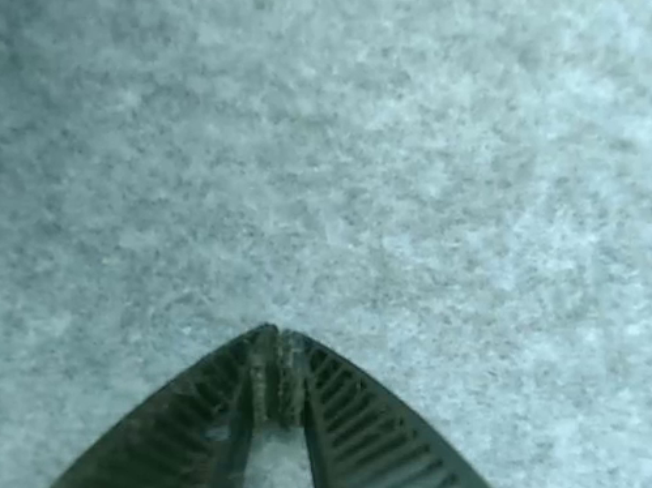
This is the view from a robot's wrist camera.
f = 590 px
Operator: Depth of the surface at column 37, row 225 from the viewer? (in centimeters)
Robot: roughly 11.3 cm
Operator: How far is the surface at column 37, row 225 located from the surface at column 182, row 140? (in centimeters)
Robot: roughly 3.2 cm
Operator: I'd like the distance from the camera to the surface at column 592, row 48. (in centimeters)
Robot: roughly 11.9 cm
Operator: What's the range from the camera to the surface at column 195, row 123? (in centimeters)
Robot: roughly 11.4 cm
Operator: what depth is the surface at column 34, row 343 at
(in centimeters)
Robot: roughly 11.5 cm
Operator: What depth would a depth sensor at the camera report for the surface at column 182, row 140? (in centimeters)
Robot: roughly 11.4 cm
